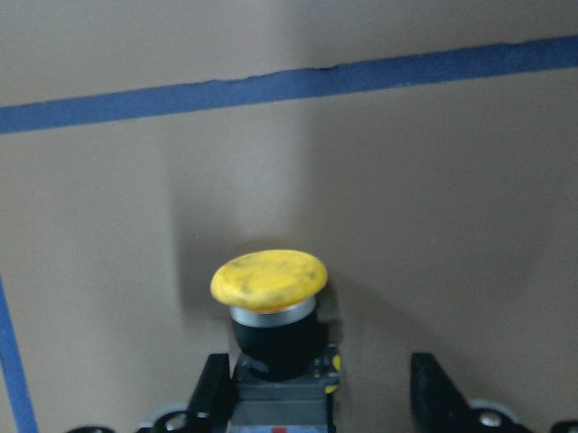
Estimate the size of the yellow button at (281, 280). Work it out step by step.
Actual span ≈ 3.8 cm
Edges: (211, 280), (326, 280)
Span in pixels = 326 - 211 = 115 px
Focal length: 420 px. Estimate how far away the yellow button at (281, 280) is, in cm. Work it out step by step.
Depth = focal length · actual span / span in pixels = 420 · 3.8 / 115 = 13.9 cm
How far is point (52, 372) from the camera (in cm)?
17.9
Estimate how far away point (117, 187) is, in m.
0.160
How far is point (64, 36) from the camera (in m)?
0.151
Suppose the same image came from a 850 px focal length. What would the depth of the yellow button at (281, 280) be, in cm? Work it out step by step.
Depth = focal length · actual span / span in pixels = 850 · 3.8 / 115 = 28.1 cm
